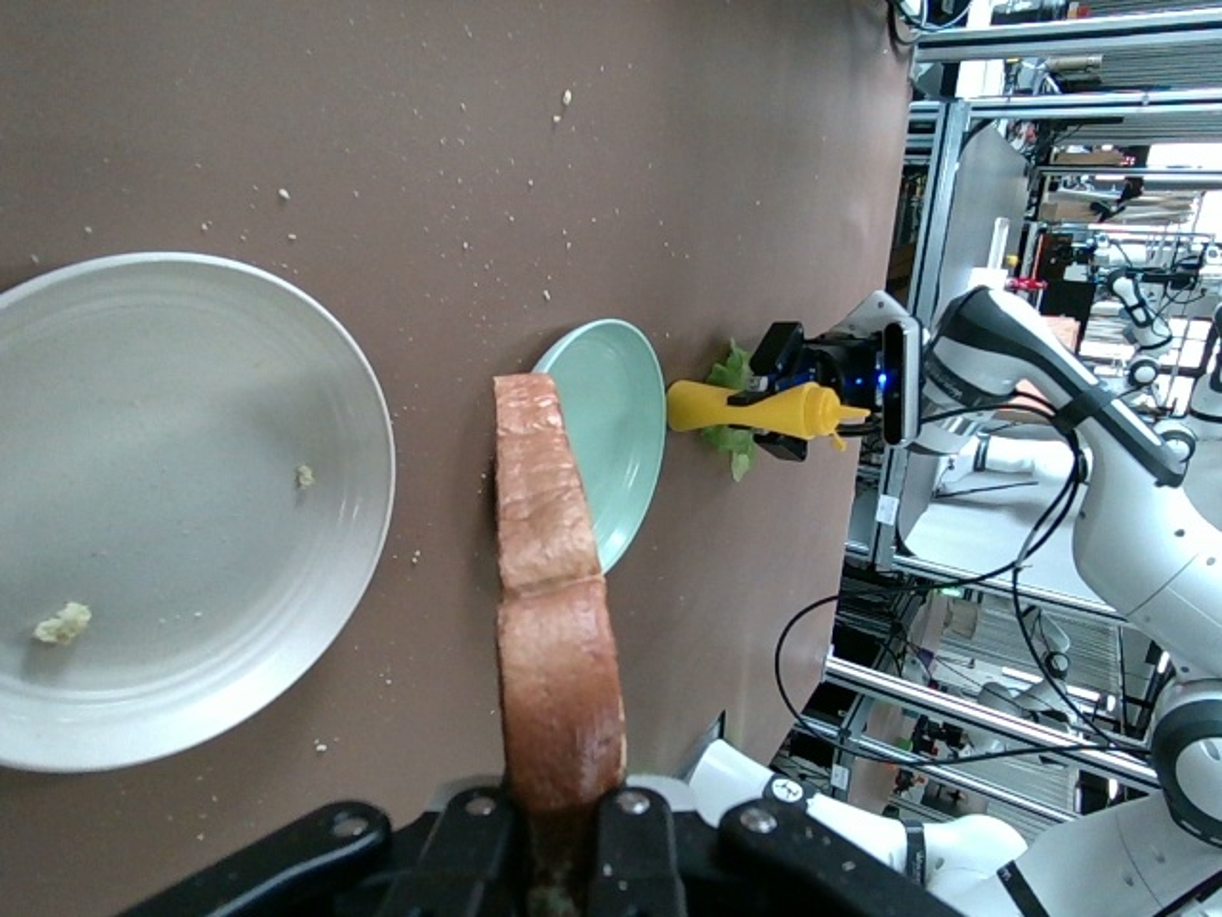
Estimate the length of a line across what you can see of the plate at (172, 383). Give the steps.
True size ≈ 19.9 cm
Opposite edges: (197, 256), (197, 742)
Apparent size = 742 - 256 = 486 px
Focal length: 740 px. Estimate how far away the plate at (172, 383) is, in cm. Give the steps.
Depth = focal length × true size / apparent size = 740 × 19.9 / 486 = 30.3 cm
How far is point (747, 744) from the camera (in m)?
1.177
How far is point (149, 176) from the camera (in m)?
0.273
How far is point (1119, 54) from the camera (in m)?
1.159
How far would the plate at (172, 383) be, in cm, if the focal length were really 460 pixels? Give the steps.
Depth = focal length × true size / apparent size = 460 × 19.9 / 486 = 18.8 cm
